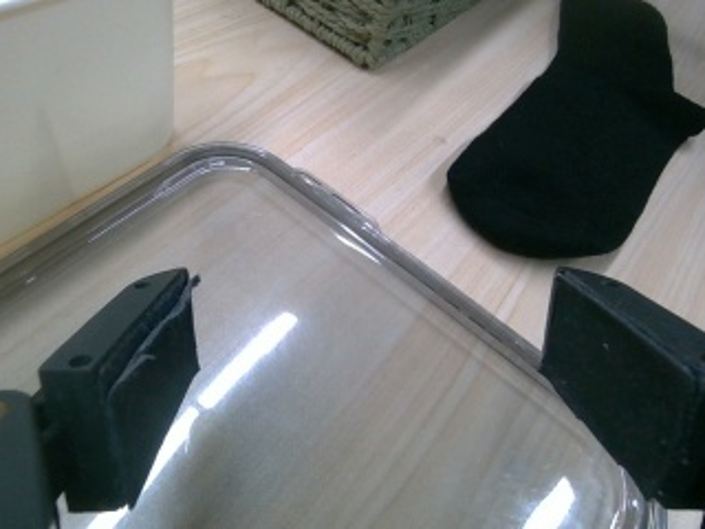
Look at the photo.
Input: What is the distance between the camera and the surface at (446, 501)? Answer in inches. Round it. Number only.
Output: 6
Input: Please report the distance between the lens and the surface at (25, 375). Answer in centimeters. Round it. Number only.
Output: 13
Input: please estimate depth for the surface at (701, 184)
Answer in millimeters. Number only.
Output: 256
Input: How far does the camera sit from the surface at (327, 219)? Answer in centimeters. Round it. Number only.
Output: 19
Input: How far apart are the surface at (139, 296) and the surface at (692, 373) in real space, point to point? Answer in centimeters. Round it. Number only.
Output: 9
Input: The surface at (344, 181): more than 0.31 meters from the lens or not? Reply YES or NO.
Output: NO.
